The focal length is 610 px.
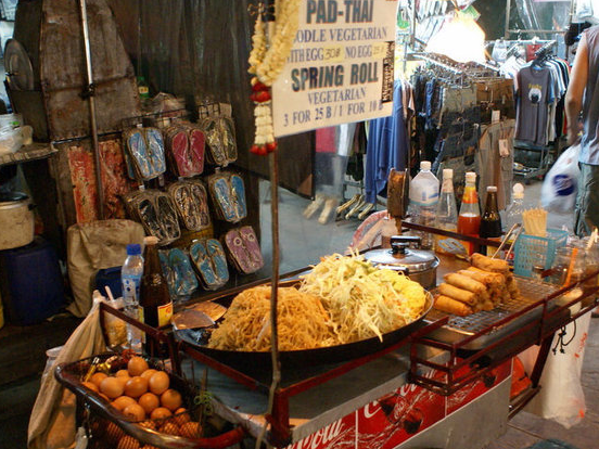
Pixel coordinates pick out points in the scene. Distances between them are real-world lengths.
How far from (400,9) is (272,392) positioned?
6610mm

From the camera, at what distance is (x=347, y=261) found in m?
2.12

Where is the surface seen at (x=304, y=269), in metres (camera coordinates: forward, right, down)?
(2.72, 0.02, 0.20)

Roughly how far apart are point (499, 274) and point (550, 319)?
25 cm

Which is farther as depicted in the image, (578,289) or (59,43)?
(59,43)

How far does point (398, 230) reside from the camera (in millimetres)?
2926

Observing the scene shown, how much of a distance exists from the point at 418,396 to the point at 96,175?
3.41 metres

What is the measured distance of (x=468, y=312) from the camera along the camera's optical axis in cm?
210

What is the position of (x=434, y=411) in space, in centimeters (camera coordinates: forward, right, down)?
(219, 49, 68)

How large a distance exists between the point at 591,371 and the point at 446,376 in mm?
2683

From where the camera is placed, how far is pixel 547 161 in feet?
32.4

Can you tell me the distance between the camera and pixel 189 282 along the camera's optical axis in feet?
16.8

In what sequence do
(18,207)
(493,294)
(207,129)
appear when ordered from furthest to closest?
(207,129) > (18,207) > (493,294)

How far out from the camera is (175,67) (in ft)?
17.6

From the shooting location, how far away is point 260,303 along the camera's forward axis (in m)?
1.86

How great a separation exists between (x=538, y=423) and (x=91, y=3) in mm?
4135

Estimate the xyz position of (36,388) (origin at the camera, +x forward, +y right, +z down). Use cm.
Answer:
(420, -178, 111)

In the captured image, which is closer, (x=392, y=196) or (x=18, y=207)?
(x=392, y=196)

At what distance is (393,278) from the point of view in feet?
6.89

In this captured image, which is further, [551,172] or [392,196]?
[551,172]

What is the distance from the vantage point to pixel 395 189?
2.88 m

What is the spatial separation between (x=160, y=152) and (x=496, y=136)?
3.84m

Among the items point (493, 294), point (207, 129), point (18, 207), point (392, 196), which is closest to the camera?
point (493, 294)
